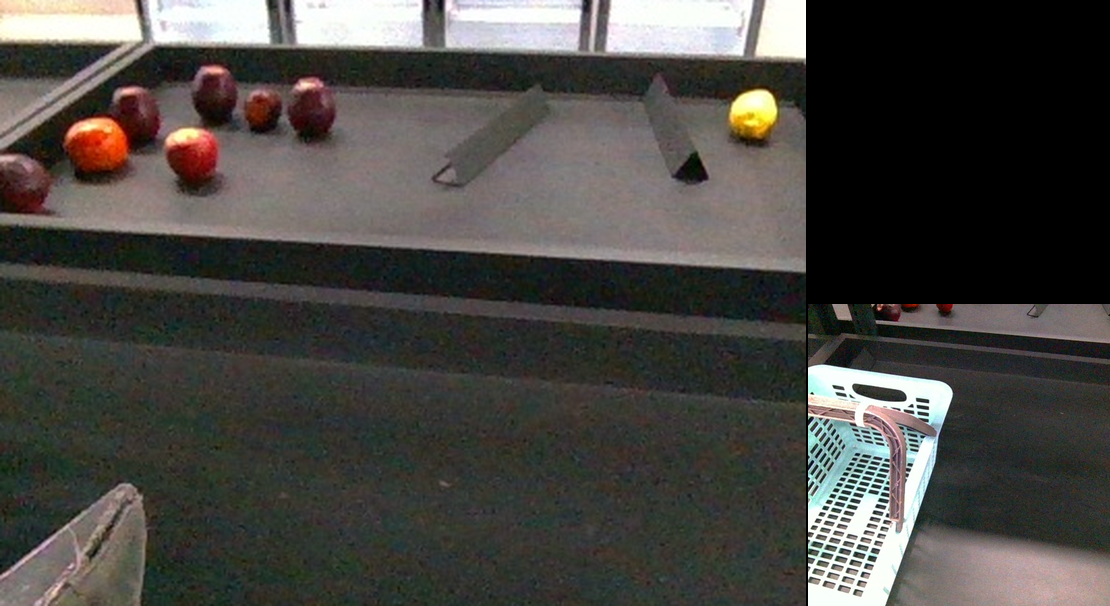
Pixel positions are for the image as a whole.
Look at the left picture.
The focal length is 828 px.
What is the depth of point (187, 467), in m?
0.711
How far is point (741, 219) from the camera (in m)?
1.051
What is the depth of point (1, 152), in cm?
118.8
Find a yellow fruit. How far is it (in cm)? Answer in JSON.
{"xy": [750, 115], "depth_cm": 125.4}
